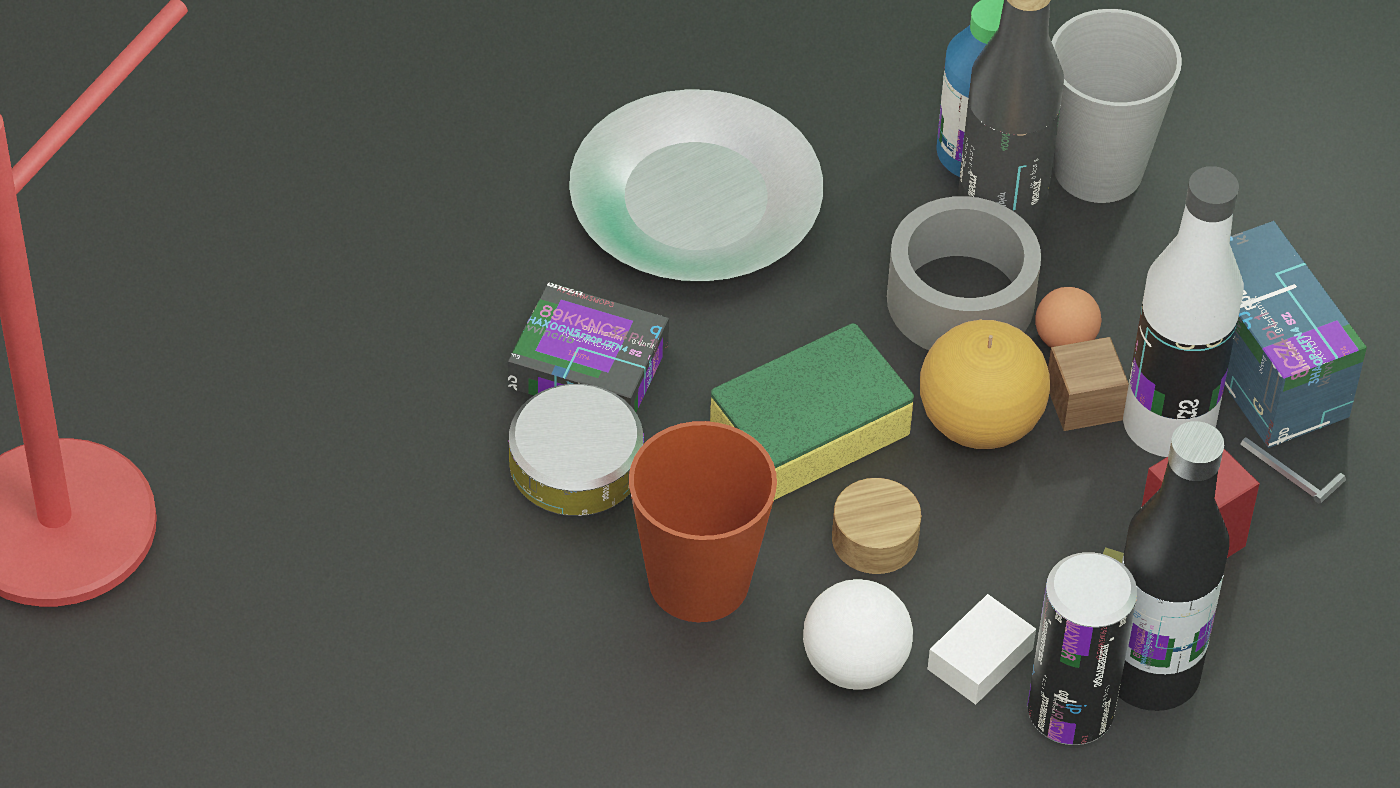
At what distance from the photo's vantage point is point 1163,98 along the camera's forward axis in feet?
8.450

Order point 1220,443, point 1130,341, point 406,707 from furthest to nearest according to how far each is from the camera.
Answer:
point 1130,341
point 406,707
point 1220,443

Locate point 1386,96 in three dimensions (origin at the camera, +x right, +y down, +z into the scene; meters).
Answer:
(0.475, -0.206, 2.723)

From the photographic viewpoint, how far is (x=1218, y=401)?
250.2 cm

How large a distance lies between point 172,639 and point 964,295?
0.574m

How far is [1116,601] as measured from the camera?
7.515 ft

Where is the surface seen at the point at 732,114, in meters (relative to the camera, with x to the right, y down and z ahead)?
(0.022, -0.190, 2.682)

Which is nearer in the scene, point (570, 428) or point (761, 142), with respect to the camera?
point (570, 428)

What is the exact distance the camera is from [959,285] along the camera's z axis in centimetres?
261.0

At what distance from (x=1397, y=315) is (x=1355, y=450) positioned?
11.9 centimetres

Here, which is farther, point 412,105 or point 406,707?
point 412,105

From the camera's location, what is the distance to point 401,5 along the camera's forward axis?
2.756m

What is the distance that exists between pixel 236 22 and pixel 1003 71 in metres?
0.568

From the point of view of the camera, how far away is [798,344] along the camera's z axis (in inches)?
101.41

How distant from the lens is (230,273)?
260.2 cm

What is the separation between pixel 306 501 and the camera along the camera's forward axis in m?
2.488

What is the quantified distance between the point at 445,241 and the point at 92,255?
234 millimetres
